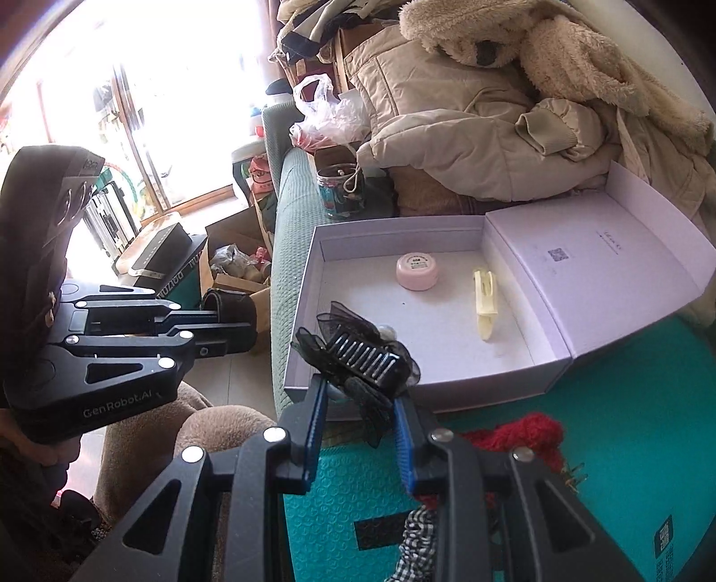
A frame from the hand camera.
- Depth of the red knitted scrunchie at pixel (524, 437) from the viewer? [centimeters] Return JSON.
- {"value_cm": 12.9}
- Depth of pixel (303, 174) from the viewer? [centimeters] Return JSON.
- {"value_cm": 65.9}
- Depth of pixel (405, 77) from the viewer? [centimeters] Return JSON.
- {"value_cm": 31.4}
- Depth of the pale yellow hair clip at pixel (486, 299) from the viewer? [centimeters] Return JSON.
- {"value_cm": 24.7}
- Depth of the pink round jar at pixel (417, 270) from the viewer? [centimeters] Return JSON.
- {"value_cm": 30.1}
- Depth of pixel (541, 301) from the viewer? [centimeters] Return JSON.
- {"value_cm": 20.7}
